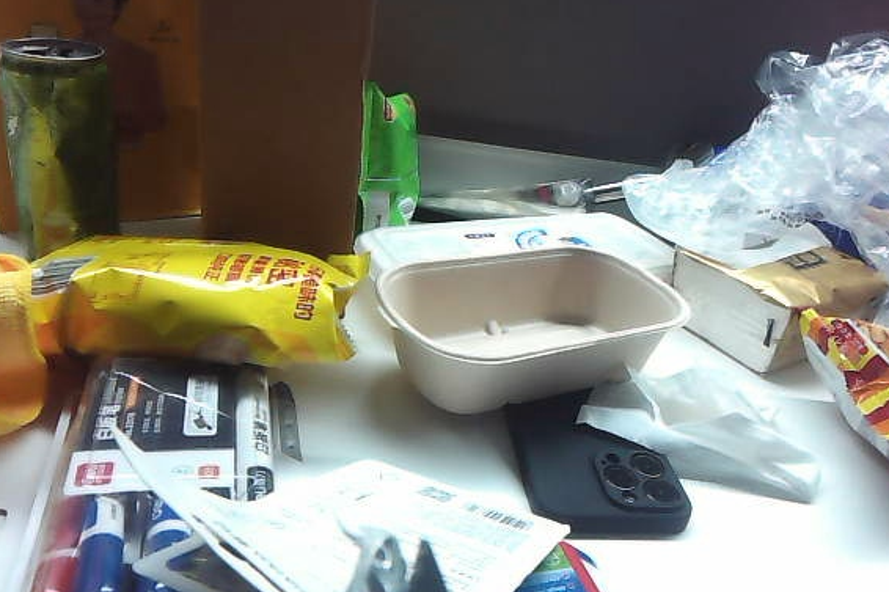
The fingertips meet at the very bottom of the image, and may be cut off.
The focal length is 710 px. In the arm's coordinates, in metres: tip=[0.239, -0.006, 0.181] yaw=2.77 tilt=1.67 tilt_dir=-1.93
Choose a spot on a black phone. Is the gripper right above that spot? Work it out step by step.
Black phone: at (603, 473)
Spot straight below the gripper: below the picture
Offset right in the picture ≈ 0.089 m
Offset up in the picture ≈ 0.221 m
Picture right, in the arm's axes = (cos(yaw), sin(yaw)) = (cos(2.77), sin(2.77)) = (-0.932, 0.363)
Picture up, in the arm's axes = (-sin(yaw), cos(yaw)) = (-0.363, -0.932)
Move = offset right × picture right + offset up × picture up = 0.089 × (-0.932, 0.363) + 0.221 × (-0.363, -0.932) = (-0.163, -0.174) m
Target = tip + move = (0.239, -0.006) + (-0.163, -0.174) = (0.076, -0.180) m
Length of the move = √((-0.163)² + (-0.174)²) = 0.238 m
Lined up (within 0.02 m)? 0.238 ≥ 0.02, so no
